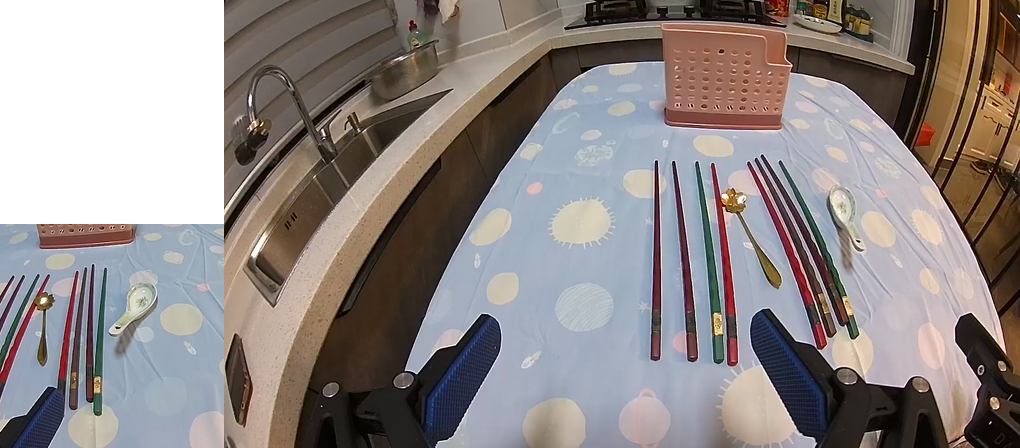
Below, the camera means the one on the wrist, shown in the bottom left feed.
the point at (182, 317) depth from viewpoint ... 30.4 centimeters
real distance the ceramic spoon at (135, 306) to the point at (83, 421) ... 15.7 centimeters
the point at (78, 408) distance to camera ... 23.7 centimeters
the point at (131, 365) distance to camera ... 26.4 centimeters
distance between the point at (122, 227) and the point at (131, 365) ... 28.3 centimeters
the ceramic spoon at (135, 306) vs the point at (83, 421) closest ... the point at (83, 421)
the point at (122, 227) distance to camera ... 43.8 centimeters
